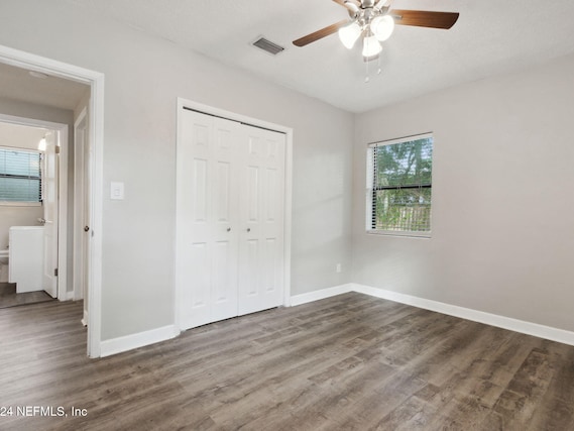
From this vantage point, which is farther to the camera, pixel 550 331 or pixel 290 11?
pixel 550 331

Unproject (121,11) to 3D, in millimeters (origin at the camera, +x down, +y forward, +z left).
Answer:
(-1540, 2335, 1246)

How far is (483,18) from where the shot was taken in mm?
2217

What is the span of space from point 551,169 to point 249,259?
3.13 metres

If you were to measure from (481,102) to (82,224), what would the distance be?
4.76m

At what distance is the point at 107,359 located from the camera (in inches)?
92.7

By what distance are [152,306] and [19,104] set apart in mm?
3010

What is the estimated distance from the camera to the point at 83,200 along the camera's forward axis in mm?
3368

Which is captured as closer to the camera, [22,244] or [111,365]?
[111,365]

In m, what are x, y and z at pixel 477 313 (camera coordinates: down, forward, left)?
(1.06, 3.20, -2.07)

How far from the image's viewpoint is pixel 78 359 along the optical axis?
7.71 feet

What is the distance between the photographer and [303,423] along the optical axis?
1641 mm

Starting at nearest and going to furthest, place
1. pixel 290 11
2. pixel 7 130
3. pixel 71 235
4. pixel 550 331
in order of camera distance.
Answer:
1. pixel 290 11
2. pixel 550 331
3. pixel 71 235
4. pixel 7 130

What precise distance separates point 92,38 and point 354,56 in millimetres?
2187

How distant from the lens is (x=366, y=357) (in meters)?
2.39

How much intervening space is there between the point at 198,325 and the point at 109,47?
2.52m

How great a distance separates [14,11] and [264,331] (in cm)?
306

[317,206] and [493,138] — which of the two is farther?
[317,206]

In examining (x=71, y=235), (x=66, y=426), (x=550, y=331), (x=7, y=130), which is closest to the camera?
(x=66, y=426)

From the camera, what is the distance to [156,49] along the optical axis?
2652 mm

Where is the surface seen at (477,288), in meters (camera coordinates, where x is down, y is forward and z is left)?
(0.79, 3.21, -2.08)

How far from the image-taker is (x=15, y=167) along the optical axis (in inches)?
208

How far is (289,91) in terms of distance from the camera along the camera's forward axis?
366cm
